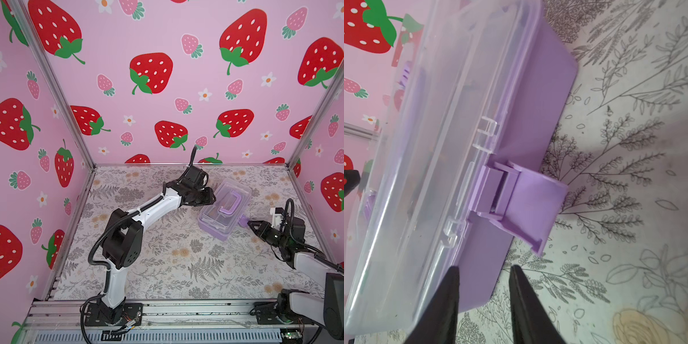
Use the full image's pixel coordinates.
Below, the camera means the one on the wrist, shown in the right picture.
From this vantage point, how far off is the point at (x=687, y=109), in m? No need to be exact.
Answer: 0.13 m.
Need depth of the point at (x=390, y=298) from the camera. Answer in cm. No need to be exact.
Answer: 13 cm.
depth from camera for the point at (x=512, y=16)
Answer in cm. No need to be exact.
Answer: 12 cm.
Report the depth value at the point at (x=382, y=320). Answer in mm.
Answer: 133 mm.
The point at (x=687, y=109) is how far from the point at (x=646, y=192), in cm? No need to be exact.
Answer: 5 cm.
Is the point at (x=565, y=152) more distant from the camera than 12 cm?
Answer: Yes.
